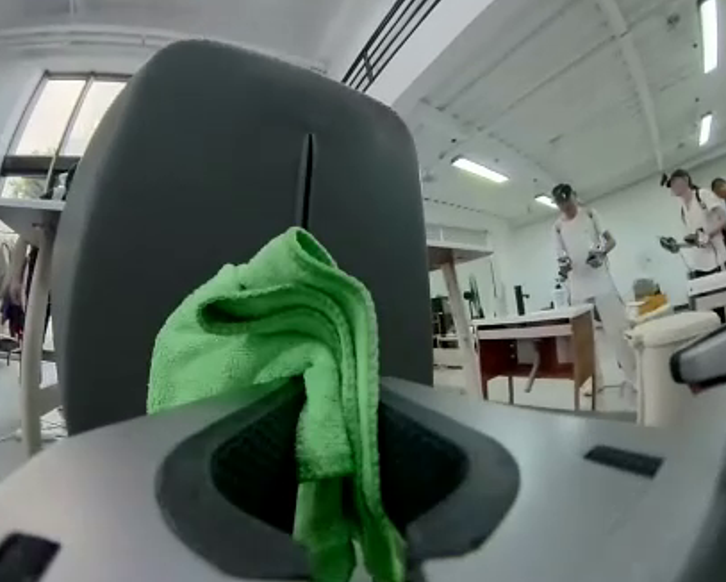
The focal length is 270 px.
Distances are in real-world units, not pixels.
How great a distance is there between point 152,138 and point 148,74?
0.200 ft

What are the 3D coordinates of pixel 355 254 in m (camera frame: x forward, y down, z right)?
(0.252, -0.034, -0.006)

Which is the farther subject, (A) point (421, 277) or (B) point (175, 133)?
(A) point (421, 277)

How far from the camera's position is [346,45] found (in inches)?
125.54

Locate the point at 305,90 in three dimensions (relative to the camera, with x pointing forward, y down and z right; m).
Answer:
(0.209, -0.191, -0.050)

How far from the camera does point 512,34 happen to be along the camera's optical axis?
5.130ft

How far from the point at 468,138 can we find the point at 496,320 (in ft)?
7.982

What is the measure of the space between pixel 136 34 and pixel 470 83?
476.9 cm

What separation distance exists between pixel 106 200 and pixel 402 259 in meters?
0.273

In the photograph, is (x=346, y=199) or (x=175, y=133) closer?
(x=175, y=133)

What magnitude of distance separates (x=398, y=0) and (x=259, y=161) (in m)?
3.591

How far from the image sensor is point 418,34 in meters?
1.732

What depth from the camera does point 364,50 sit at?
2.561m

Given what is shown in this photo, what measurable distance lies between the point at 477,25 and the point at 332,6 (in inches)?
125.72

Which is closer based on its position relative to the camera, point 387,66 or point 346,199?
point 346,199

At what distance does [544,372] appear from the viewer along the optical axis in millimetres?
1476

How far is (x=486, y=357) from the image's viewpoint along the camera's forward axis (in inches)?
66.09

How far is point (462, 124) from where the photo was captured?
108.74 inches

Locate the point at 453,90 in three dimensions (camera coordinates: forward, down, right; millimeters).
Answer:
(2255, -1983, 999)

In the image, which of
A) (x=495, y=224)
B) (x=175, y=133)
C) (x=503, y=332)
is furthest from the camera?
(x=495, y=224)

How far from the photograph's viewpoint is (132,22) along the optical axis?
2.004m

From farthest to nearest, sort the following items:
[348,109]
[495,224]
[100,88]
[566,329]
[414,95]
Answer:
[495,224] → [100,88] → [414,95] → [566,329] → [348,109]

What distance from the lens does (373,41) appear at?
245.1cm
